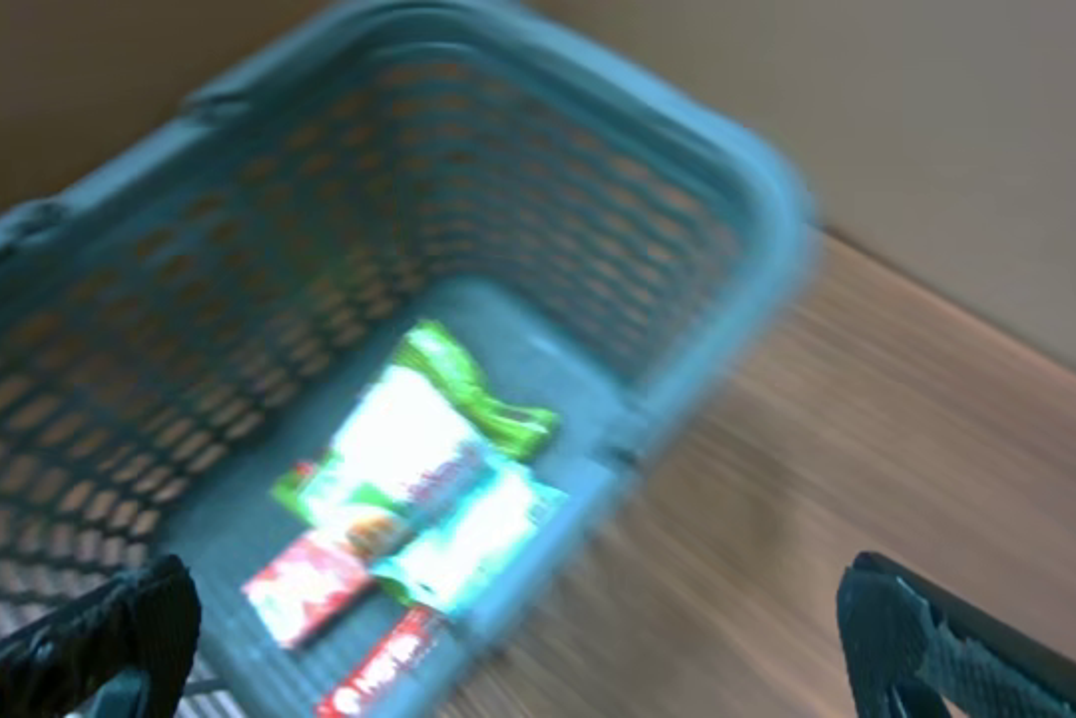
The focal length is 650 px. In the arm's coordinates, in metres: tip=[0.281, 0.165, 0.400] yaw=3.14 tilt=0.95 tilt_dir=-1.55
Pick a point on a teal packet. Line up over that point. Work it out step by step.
Teal packet: at (451, 561)
Spot straight below the gripper: (541, 685)
Gap right in the image ≈ -0.059 m
Gap up in the image ≈ 0.072 m
Image right, in the arm's axes = (cos(yaw), sin(yaw)) = (cos(3.14), sin(3.14)) = (-1.000, 0.002)
Image up, in the arm's axes = (-sin(yaw), cos(yaw)) = (-0.002, -1.000)
Move = gap right × image right + gap up × image up = -0.059 × (-1.000, 0.002) + 0.072 × (-0.002, -1.000) = (0.059, -0.072) m
Target = tip + move = (0.281, 0.165) + (0.059, -0.072) = (0.340, 0.093) m
Distance to move = √(0.059² + (-0.072)²) = 0.093 m
Lined up already (within 0.02 m)? 0.093 ≥ 0.02, so no
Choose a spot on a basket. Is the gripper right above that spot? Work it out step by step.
Basket: at (433, 166)
Spot straight below the gripper: (541, 685)
Gap right in the image ≈ -0.074 m
Gap up in the image ≈ 0.332 m
Image right, in the arm's axes = (cos(yaw), sin(yaw)) = (cos(3.14), sin(3.14)) = (-1.000, 0.002)
Image up, in the arm's axes = (-sin(yaw), cos(yaw)) = (-0.002, -1.000)
Move = gap right × image right + gap up × image up = -0.074 × (-1.000, 0.002) + 0.332 × (-0.002, -1.000) = (0.073, -0.332) m
Target = tip + move = (0.281, 0.165) + (0.073, -0.332) = (0.354, -0.167) m
Distance to move = √(0.073² + (-0.332)²) = 0.340 m
Lined up (within 0.02 m)? 0.340 ≥ 0.02, so no
